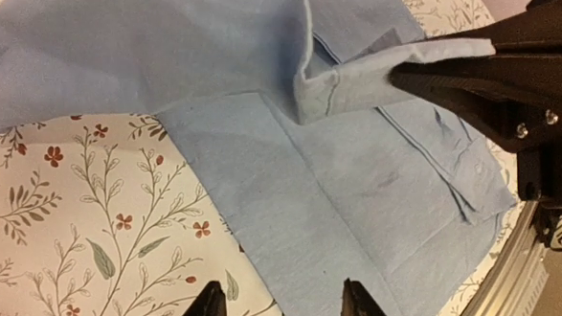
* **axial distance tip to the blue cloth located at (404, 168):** 21.4 centimetres
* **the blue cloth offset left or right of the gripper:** Right 12.6 centimetres
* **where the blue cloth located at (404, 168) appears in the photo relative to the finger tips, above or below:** Above
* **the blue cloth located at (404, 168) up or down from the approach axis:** Down
